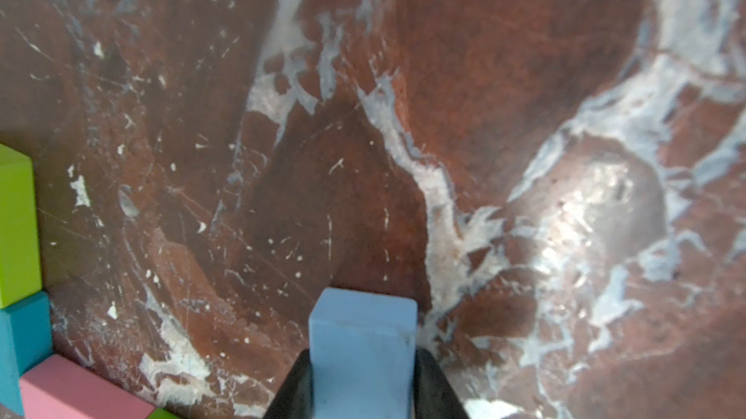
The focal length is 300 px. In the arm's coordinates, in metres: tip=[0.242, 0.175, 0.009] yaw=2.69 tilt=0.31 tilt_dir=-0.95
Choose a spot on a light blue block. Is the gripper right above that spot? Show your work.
Light blue block: at (361, 366)
Where the gripper would land: (364, 361)
Offset right in the picture ≈ 0.002 m
Offset up in the picture ≈ 0.010 m
Picture right, in the arm's axes = (cos(yaw), sin(yaw)) = (cos(2.69), sin(2.69)) = (-0.900, 0.436)
Picture up, in the arm's axes = (-sin(yaw), cos(yaw)) = (-0.436, -0.900)
Move = offset right × picture right + offset up × picture up = 0.002 × (-0.900, 0.436) + 0.010 × (-0.436, -0.900) = (-0.006, -0.008) m
Goal = tip + move = (0.242, 0.175) + (-0.006, -0.008) = (0.236, 0.167) m
Length of the move = √((-0.006)² + (-0.008)²) = 0.010 m
Lined up (within 0.02 m)? 0.010 < 0.02, so yes
